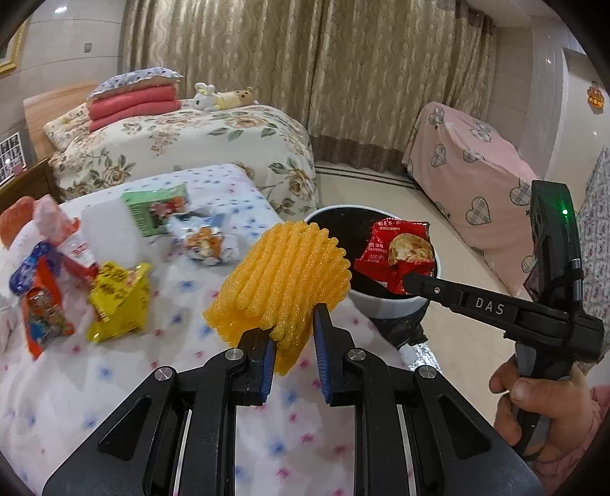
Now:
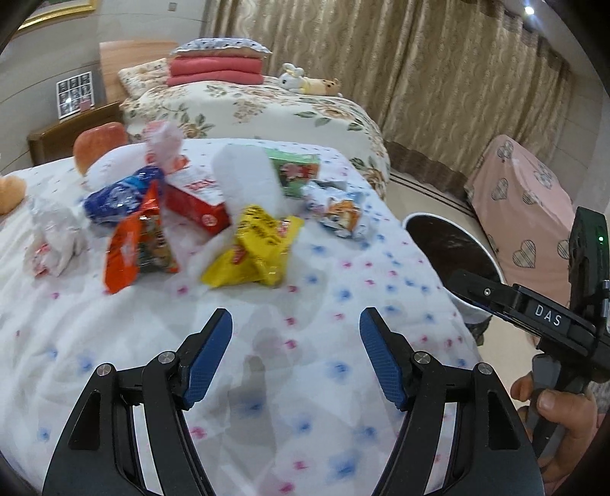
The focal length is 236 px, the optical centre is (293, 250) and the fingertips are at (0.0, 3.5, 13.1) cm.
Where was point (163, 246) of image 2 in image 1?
[53, 315]
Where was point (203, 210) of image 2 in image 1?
[84, 272]
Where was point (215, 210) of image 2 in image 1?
[91, 271]
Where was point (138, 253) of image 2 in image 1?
[40, 324]
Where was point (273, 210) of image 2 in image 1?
[133, 259]
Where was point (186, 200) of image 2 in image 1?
[74, 265]
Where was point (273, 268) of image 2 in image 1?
[126, 319]
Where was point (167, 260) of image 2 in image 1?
[61, 325]
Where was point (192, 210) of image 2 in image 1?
[80, 272]
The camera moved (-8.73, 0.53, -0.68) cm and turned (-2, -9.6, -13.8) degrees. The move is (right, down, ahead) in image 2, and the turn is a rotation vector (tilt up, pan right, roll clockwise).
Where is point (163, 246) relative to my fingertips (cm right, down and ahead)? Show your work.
Match in image 1: (53, 315)
Lens distortion: too large to triangulate
Depth ≈ 14.3 cm
Right of the camera ≈ -8.9 cm
Down from the camera ≈ -0.3 cm
From the fingertips = (right, down, depth) - fingertips = (-8.9, -0.3, 14.3) - (0.0, 3.5, 13.1) = (-8.9, -3.8, 1.2) cm
If I closed now, would that point be between the fingertips? no
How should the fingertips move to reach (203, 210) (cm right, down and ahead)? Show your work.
Match in image 1: (84, 272)
Lens distortion: too large to triangulate
Depth ≈ 19.0 cm
Right of the camera ≈ -7.7 cm
Down from the camera ≈ -3.4 cm
From the fingertips = (right, down, depth) - fingertips = (-7.7, -3.4, 19.0) - (0.0, 3.5, 13.1) = (-7.7, -6.9, 5.9) cm
If I closed now, would that point be between the fingertips? no
